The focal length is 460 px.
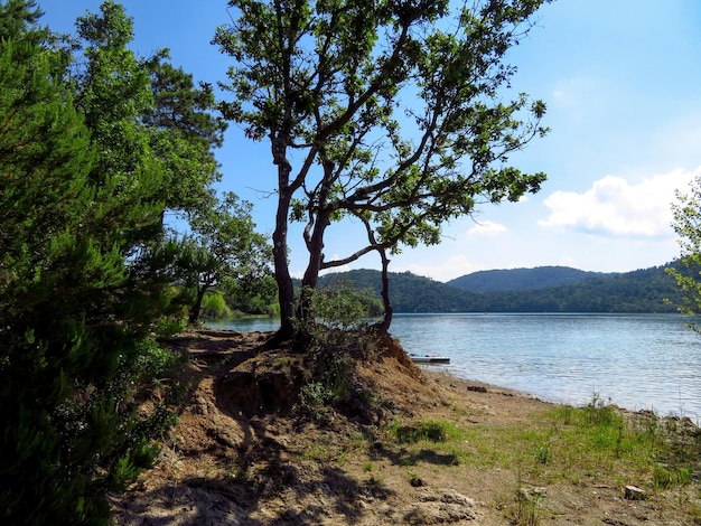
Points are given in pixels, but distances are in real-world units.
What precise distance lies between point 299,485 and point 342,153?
33.2ft

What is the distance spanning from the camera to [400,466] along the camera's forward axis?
24.8ft

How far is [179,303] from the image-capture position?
433 cm

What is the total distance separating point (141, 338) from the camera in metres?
4.08

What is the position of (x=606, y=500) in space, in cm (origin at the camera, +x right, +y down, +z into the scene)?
(366, 340, 661)

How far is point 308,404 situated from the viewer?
30.0 ft

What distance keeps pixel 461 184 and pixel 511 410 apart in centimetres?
673

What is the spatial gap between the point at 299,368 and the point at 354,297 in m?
2.26

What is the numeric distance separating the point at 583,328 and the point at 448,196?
64763 millimetres

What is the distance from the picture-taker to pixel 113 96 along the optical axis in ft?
30.3

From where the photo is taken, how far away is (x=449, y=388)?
16.0 m

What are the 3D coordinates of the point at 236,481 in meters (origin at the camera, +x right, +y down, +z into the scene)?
(-1.51, 2.91, 6.15)

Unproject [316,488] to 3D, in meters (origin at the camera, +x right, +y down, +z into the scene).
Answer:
(-0.47, 3.11, 6.37)

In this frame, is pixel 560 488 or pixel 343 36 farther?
pixel 343 36

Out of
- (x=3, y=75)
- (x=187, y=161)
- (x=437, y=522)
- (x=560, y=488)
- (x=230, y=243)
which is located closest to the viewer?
(x=3, y=75)

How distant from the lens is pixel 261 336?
13234mm

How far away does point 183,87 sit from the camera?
24328mm

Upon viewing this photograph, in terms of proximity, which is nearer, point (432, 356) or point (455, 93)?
point (455, 93)

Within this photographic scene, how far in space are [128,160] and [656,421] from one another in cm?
1443

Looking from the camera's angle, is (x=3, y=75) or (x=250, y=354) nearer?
(x=3, y=75)

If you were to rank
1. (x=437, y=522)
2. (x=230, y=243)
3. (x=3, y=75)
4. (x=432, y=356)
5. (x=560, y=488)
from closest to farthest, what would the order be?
(x=3, y=75)
(x=437, y=522)
(x=560, y=488)
(x=230, y=243)
(x=432, y=356)

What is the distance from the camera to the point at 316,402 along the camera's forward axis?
362 inches

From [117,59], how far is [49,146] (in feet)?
25.3
